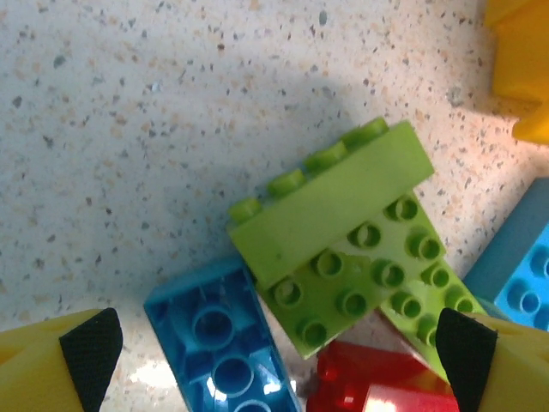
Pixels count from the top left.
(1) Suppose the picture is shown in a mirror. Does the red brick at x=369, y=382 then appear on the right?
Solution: no
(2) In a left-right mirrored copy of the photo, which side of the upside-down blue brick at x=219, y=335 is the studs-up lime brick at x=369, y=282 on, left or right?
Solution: left
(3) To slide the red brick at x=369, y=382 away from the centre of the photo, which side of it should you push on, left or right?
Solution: left
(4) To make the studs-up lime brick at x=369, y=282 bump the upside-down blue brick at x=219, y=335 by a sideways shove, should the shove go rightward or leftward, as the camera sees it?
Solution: leftward
